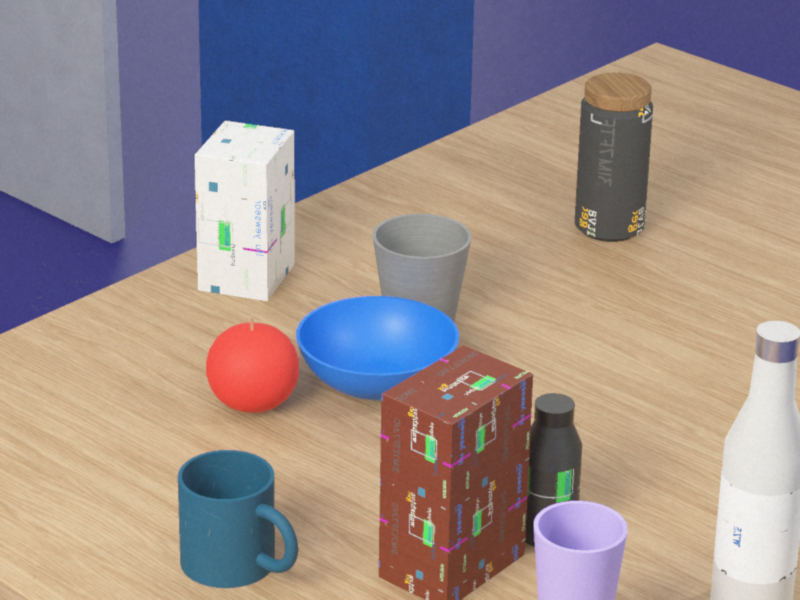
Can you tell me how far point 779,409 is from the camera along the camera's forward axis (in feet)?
5.70

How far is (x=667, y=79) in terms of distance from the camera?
270.1cm

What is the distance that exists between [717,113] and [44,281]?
5.743 feet

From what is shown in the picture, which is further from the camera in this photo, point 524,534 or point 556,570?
point 524,534

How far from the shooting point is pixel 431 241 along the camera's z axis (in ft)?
7.25

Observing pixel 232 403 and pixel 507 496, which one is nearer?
pixel 507 496

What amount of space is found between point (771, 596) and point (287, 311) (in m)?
0.60

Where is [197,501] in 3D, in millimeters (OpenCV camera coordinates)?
(-147, 147, 1814)

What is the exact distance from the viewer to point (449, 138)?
2.56 meters

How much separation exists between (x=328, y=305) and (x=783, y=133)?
2.169 feet

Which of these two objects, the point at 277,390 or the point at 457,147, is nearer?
the point at 277,390

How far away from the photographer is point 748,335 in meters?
2.20

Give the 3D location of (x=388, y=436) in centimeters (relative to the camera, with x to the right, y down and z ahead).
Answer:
(-0.8, 9.8, 179.5)

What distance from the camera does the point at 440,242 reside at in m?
2.21

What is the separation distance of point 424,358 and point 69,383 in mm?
302

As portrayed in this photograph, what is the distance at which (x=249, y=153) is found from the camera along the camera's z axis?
2193 millimetres

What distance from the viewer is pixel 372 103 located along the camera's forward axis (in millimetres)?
3728
